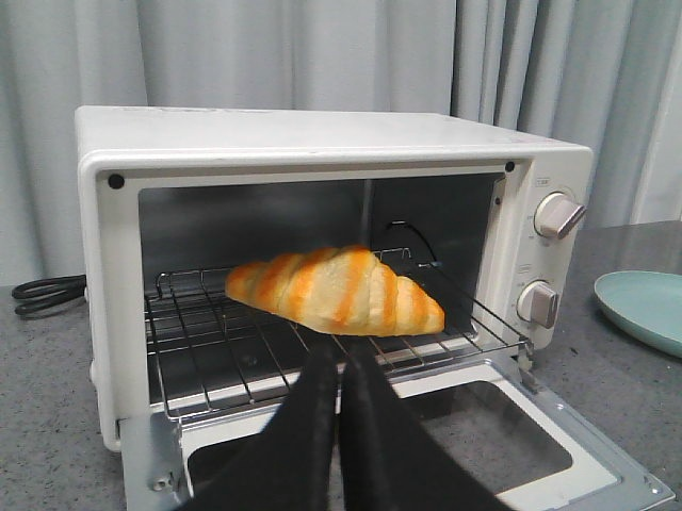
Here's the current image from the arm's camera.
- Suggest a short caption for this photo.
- Croissant in an open toaster oven
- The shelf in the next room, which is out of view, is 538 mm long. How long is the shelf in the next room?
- 538 mm
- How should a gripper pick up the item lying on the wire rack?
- Gently, around its middle, without squashing it
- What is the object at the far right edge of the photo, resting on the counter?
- A pale green-blue plate
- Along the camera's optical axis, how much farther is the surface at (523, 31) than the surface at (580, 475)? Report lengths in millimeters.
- Approximately 401 mm.
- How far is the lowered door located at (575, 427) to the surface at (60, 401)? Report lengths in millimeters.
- Around 374 mm, point to point.
